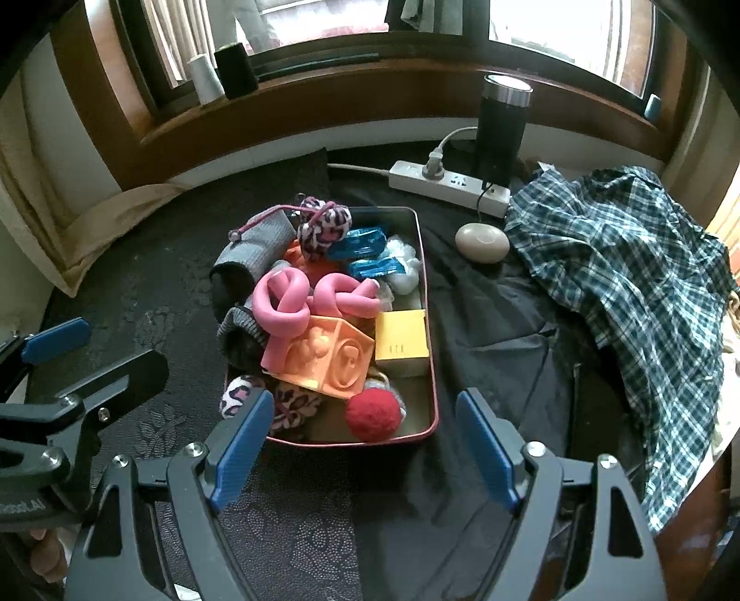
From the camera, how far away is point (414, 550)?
0.610ft

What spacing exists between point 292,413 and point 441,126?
1.857 feet

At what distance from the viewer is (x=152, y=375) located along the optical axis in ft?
0.294

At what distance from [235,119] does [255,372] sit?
0.465m

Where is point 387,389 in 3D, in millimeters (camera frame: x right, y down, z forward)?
(18, 59, 220)

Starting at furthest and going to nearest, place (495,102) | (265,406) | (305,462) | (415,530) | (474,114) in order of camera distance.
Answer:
1. (474,114)
2. (495,102)
3. (305,462)
4. (415,530)
5. (265,406)

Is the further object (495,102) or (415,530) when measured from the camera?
(495,102)

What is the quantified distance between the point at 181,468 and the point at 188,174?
2.019ft

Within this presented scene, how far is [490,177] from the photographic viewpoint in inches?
14.44

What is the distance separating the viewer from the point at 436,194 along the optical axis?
38.7 centimetres

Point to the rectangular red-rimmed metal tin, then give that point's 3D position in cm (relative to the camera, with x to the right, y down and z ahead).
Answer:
(423,278), at (5.5, -3.4, 25.6)

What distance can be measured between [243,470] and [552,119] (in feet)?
2.530

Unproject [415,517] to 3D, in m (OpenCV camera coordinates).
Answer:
(0.045, 0.180, 0.203)

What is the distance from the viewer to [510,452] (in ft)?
0.230

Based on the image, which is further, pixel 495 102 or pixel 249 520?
pixel 495 102

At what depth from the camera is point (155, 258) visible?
1.312ft

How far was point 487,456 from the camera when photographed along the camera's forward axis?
0.080m

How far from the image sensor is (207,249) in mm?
388
